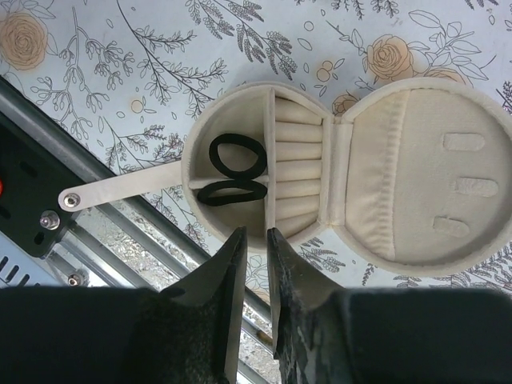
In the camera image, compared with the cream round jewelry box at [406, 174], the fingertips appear lower.
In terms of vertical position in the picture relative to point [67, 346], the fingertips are further up.
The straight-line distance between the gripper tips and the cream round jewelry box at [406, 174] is 86mm.
